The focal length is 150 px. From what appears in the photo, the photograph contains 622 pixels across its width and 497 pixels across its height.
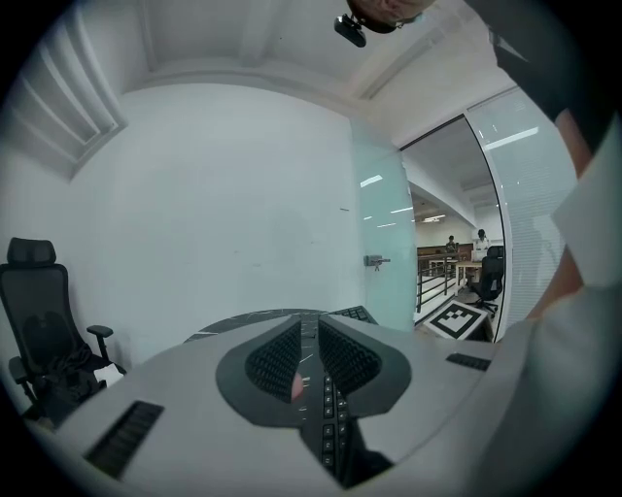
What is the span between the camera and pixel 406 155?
6.473 ft

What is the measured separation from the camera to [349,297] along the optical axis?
1095mm

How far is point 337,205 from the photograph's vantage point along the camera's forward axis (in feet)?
3.636

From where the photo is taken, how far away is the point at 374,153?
1299 mm

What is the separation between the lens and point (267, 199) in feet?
2.946

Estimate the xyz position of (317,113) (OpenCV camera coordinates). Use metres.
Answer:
(0.071, -1.261, 1.106)

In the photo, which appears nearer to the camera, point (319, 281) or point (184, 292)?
point (184, 292)

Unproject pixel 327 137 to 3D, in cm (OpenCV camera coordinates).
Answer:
(15.2, -96.3, 111.9)

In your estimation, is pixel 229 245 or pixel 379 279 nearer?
pixel 229 245

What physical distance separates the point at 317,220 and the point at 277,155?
551 millimetres

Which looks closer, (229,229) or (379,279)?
(229,229)

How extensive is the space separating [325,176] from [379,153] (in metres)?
0.804

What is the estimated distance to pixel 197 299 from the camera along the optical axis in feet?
2.265

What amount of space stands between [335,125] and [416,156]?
6.467 ft

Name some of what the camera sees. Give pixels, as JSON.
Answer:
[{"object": "keys", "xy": [330, 428]}]

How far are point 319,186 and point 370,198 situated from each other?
0.502 metres

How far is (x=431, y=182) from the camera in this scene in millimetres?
2325

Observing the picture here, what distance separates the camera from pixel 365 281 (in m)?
1.129
